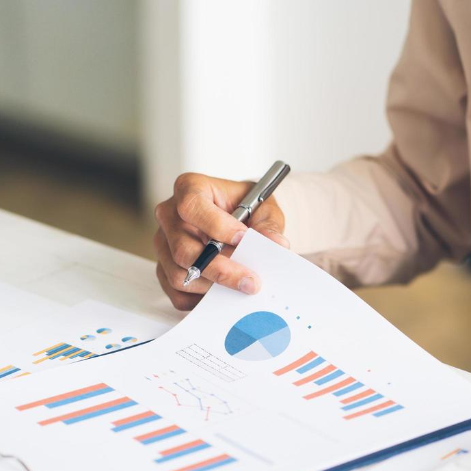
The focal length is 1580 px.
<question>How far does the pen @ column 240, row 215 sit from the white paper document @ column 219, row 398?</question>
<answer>Approx. 225 millimeters</answer>
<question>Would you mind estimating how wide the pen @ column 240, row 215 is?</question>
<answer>Approx. 10 millimeters</answer>
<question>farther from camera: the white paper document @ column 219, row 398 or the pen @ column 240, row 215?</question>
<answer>The pen</answer>
